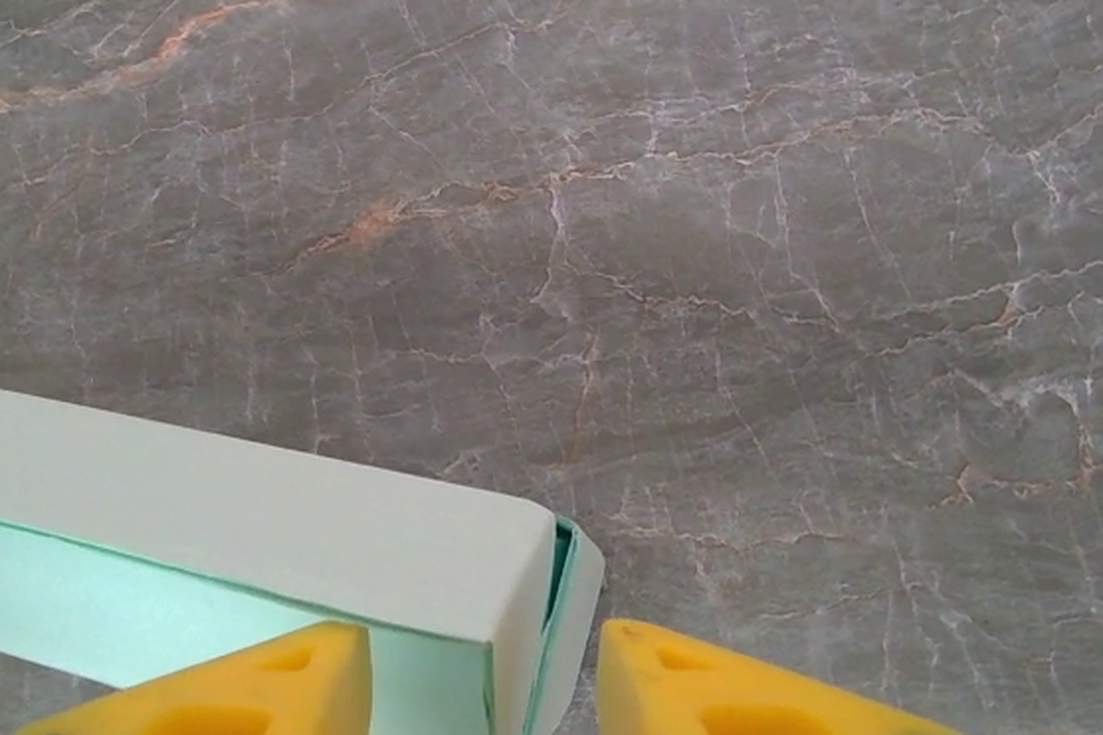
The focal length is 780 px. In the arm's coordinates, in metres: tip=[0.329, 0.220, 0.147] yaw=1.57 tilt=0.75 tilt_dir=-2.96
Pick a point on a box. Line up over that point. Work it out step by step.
Box: at (199, 529)
Spot straight below the gripper: (495, 650)
Error right in the picture ≈ -0.046 m
Error up in the picture ≈ 0.016 m
Picture right, in the arm's axes = (cos(yaw), sin(yaw)) = (cos(1.57), sin(1.57)) = (0.001, 1.000)
Picture up, in the arm's axes = (-sin(yaw), cos(yaw)) = (-1.000, 0.001)
Move = error right * picture right + error up * picture up = -0.046 * (0.001, 1.000) + 0.016 * (-1.000, 0.001) = (-0.016, -0.046) m
Target = tip + move = (0.329, 0.220) + (-0.016, -0.046) = (0.313, 0.174) m
Distance to move = sqrt((-0.016)^2 + (-0.046)^2) = 0.049 m
Lined up to begin with (within 0.02 m)? 0.049 >= 0.02, so no
